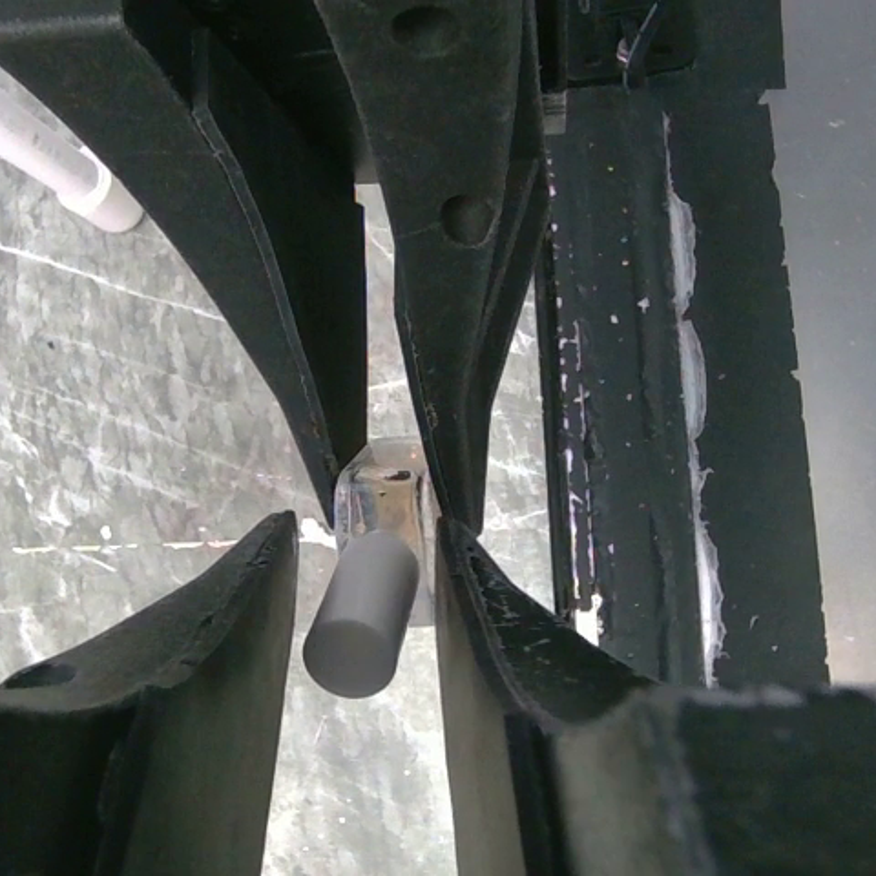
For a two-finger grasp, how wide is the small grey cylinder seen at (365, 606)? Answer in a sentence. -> The real-world width of the small grey cylinder seen at (365, 606) is close to 14 millimetres.
